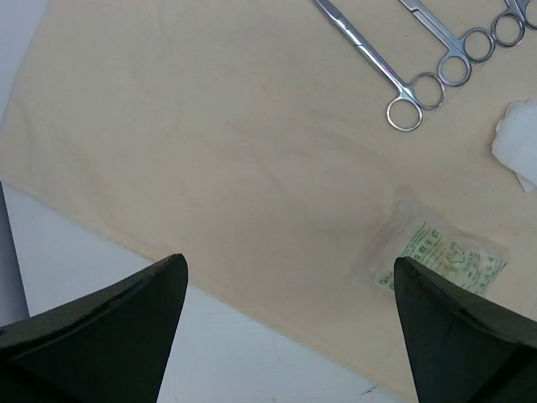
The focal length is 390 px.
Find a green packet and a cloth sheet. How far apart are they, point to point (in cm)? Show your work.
Green packet: pixel (416, 233), depth ~ 31.5 cm
Cloth sheet: pixel (192, 114), depth ~ 33.4 cm
Offset across the image ~ 21.1 cm
Depth offset = 33.4 - 31.5 = 1.9 cm
Distance = sqrt(offset across the image**2 + depth offset**2) = sqrt(21.1**2 + 1.9**2) = 21.2 cm
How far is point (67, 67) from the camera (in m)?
0.330
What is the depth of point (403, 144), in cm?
33.2
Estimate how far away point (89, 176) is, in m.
0.344
